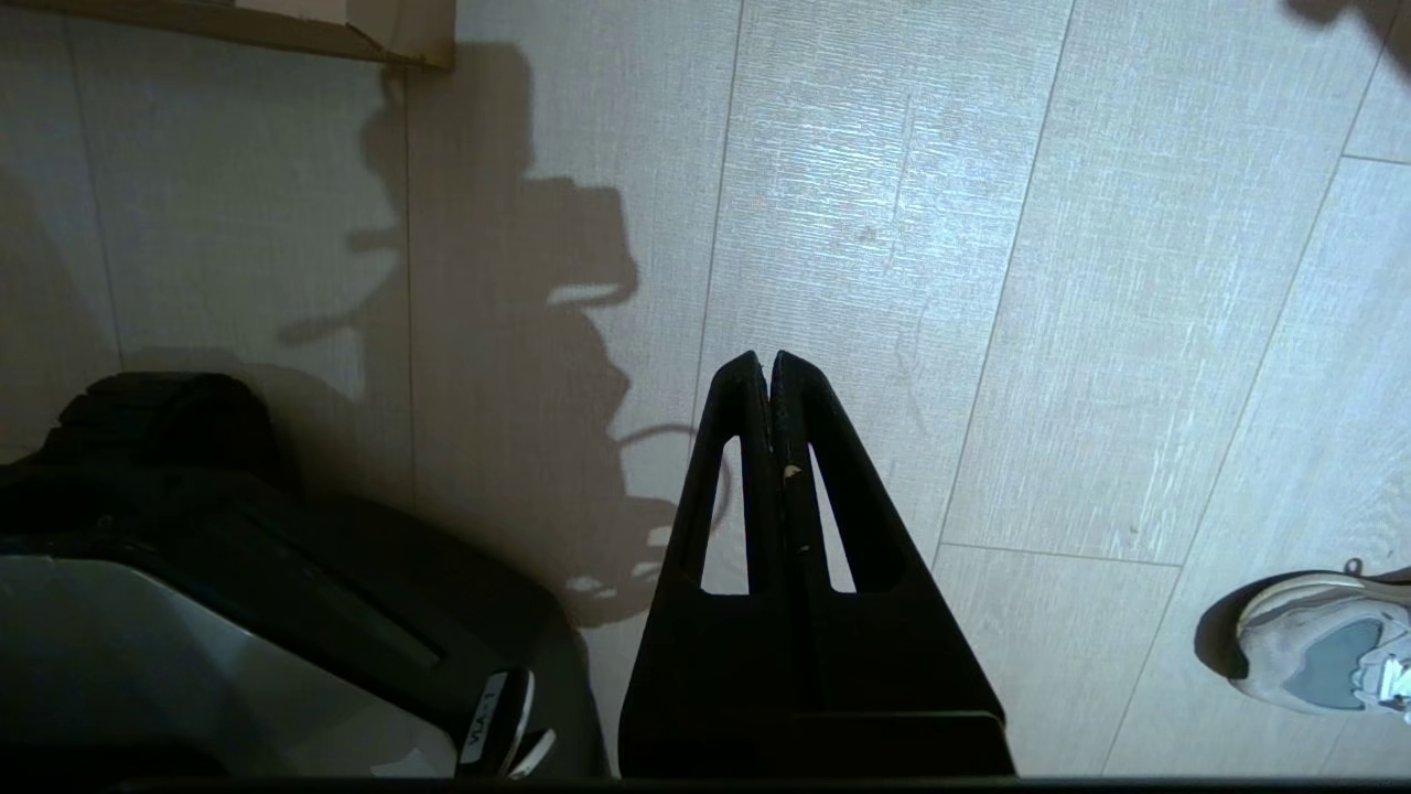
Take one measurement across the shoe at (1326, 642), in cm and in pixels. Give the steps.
Actual size ≈ 11.5 cm
Endpoints: (1320, 713), (1332, 573)
Apparent size = √((1332 - 1320)² + (713 - 573)²) = 141 px
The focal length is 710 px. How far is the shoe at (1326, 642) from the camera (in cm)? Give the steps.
Distance = focal length × actual size / apparent size = 710 × 11.5 / 141 = 57.9 cm
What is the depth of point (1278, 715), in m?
0.609
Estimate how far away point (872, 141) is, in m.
0.448
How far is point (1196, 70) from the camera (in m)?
0.430
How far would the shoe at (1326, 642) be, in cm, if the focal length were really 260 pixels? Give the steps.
Distance = focal length × actual size / apparent size = 260 × 11.5 / 141 = 21.2 cm
